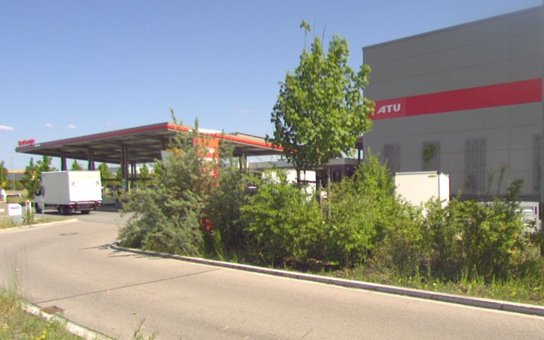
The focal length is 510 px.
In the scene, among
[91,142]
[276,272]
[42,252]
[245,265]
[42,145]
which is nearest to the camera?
[276,272]

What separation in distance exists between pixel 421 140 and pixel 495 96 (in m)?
4.36

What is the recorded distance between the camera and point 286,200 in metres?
11.1

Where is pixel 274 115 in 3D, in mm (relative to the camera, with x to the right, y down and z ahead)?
(72, -1304, 12671)

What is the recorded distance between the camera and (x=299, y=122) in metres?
10.8

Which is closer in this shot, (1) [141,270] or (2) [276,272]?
(2) [276,272]

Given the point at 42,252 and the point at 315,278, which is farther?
the point at 42,252

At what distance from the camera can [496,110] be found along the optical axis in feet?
75.3

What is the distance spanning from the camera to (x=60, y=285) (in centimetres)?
991

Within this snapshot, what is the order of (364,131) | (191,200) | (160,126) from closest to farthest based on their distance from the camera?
(364,131) < (191,200) < (160,126)

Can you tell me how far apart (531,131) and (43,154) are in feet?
179

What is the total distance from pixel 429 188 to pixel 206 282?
7517 millimetres

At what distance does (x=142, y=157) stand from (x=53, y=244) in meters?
37.5

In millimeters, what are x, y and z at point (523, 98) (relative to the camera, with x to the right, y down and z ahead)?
(11355, -3150, 22048)

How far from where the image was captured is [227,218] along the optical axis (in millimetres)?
13018

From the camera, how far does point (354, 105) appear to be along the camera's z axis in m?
12.6

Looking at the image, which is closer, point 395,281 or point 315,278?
point 395,281

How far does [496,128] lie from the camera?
75.3 feet

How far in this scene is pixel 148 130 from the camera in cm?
3832

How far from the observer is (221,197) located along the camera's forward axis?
1435cm

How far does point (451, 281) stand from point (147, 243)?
970 cm

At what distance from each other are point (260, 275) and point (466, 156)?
17.8m

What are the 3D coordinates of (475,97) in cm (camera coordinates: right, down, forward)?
(978, -340, 2372)
